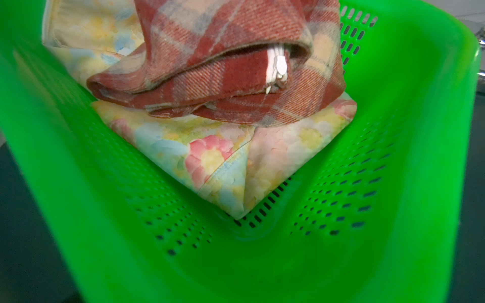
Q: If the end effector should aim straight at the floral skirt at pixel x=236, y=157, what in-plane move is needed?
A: left 0.3 cm, up 2.3 cm
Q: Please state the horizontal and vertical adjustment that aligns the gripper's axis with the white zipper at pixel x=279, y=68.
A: right 2.0 cm, up 8.3 cm
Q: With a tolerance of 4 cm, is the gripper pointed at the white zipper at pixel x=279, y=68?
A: no
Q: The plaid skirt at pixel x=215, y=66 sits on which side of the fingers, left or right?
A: left
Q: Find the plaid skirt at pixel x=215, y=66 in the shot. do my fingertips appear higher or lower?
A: lower
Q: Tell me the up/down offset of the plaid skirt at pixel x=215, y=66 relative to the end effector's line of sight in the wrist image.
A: up 8.3 cm
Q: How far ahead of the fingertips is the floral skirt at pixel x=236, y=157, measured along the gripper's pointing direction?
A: 5.0 cm
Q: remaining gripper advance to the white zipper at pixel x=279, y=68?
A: 3.5 cm
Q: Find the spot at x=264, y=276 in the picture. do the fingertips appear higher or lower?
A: higher
